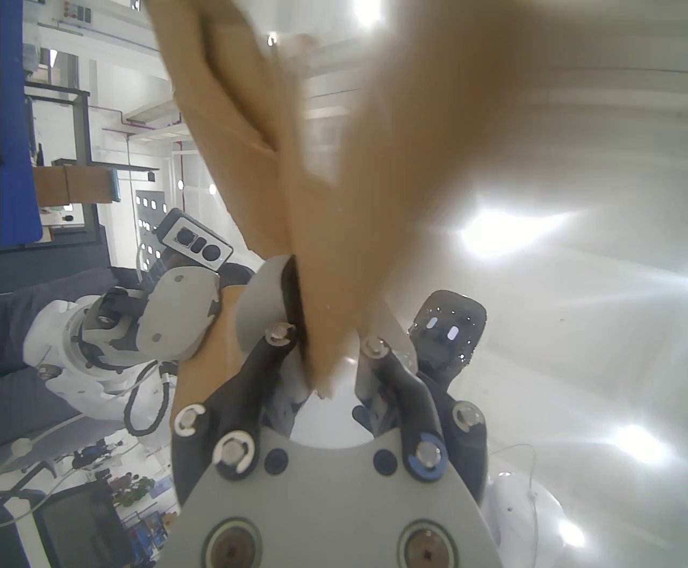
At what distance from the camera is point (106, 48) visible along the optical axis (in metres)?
4.302

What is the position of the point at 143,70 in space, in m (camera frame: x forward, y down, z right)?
(5.107, -4.584, -4.106)

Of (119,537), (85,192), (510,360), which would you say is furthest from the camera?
(510,360)

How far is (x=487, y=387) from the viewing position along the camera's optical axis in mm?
4137

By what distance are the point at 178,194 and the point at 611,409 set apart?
12.285 meters

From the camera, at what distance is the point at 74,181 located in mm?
522

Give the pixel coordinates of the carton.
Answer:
(326, 236)

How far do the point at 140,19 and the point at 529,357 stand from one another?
29.919 feet

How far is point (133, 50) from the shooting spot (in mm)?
4502

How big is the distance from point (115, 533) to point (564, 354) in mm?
5056

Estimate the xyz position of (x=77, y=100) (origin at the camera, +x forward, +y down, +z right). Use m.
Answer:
(1.216, -0.963, -1.355)

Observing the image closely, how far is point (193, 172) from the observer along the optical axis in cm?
909.5

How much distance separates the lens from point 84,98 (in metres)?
1.189

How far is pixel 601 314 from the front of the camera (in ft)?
10.836

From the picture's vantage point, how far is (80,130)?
4.096ft

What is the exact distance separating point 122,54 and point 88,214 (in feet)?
18.773

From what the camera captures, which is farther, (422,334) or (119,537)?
(119,537)

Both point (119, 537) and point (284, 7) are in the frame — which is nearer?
point (119, 537)
